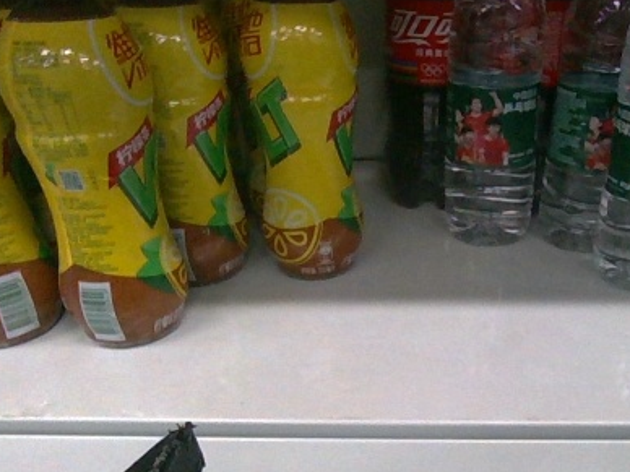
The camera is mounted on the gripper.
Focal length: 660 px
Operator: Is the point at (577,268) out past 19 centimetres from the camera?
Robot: yes
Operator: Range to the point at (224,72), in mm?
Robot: 399
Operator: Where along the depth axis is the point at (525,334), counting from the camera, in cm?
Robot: 36.2
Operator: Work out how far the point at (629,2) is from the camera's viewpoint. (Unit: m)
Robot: 0.384
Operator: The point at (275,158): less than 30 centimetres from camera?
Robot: no
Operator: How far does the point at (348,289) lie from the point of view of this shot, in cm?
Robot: 42.3
